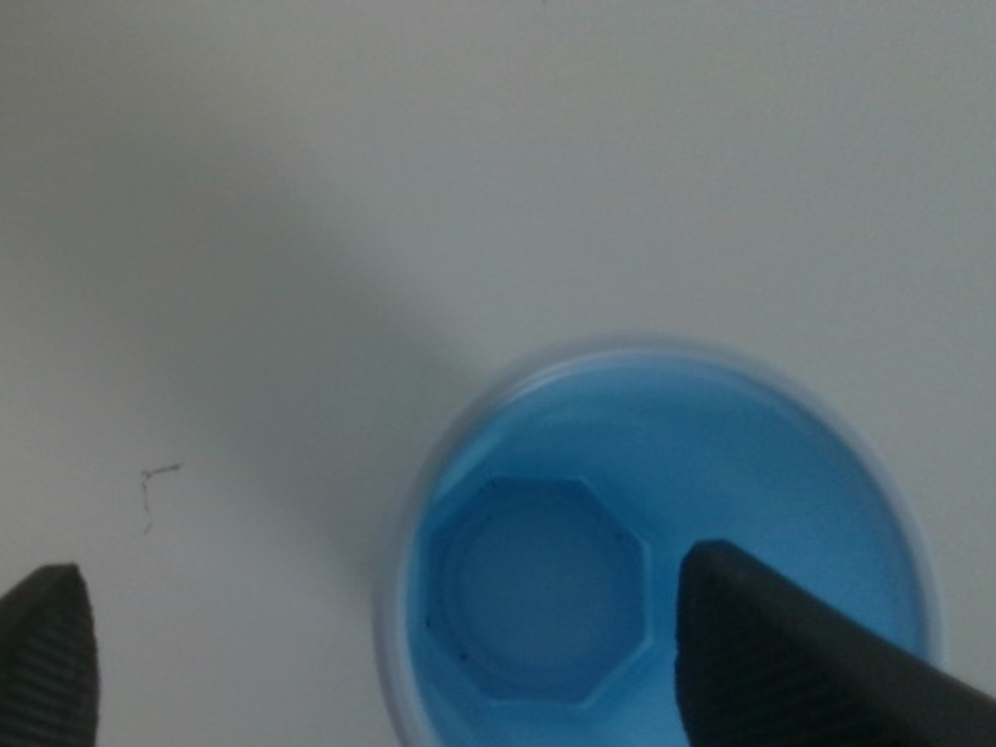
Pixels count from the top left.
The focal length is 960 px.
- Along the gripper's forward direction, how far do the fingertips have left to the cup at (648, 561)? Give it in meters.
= 0.069
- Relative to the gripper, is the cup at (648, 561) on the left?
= No.
